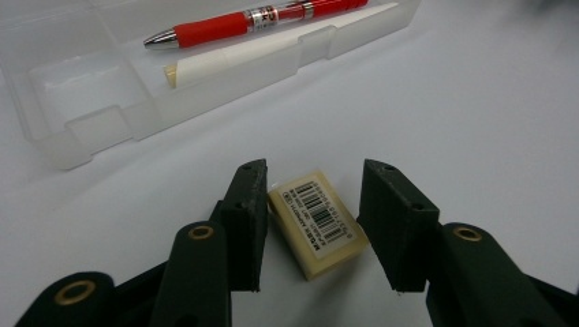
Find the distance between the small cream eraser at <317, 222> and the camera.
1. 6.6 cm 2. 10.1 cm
2. 10.1 cm
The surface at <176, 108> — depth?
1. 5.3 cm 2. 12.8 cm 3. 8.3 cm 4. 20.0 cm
2. 12.8 cm
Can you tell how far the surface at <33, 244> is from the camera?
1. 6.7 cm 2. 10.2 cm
2. 10.2 cm
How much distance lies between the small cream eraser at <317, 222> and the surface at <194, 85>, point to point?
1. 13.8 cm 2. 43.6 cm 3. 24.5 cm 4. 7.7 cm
4. 7.7 cm
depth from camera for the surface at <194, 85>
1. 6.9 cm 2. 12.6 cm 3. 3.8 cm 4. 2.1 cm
2. 12.6 cm
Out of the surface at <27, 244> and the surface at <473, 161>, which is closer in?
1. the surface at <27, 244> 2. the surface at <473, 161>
1. the surface at <27, 244>
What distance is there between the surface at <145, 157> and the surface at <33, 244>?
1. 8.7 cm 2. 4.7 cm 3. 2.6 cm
2. 4.7 cm
